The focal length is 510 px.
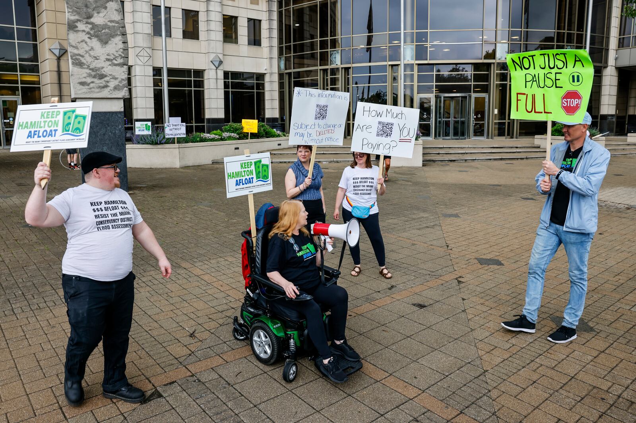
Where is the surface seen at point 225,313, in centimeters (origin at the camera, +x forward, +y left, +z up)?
(575, 104, -115)

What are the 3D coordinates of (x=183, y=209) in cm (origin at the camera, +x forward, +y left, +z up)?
(1174, 308, 5)

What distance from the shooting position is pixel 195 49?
107 ft

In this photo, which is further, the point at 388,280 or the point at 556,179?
the point at 388,280

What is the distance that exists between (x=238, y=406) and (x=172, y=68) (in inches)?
1224

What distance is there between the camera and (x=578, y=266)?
4992 mm

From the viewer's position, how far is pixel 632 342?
5.05m

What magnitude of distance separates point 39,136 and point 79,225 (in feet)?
2.75

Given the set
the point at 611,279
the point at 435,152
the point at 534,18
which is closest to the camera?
the point at 611,279

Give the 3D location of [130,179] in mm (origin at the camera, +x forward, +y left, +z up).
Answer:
(16562, 6074, 1024)

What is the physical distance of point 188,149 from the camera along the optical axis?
2048cm

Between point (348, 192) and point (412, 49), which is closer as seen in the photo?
point (348, 192)

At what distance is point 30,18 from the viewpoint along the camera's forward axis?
29297 millimetres

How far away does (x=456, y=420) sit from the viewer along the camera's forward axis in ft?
12.5

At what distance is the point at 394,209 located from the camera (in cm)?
1189

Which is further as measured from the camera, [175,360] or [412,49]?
[412,49]

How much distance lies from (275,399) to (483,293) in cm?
346

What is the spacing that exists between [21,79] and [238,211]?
24.5m

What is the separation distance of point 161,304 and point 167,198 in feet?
24.9

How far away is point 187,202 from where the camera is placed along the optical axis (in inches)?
498

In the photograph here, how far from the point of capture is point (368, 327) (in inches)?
213

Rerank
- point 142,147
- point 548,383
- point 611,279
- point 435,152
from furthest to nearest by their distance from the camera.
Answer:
point 435,152
point 142,147
point 611,279
point 548,383

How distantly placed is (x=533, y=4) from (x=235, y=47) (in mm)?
19117
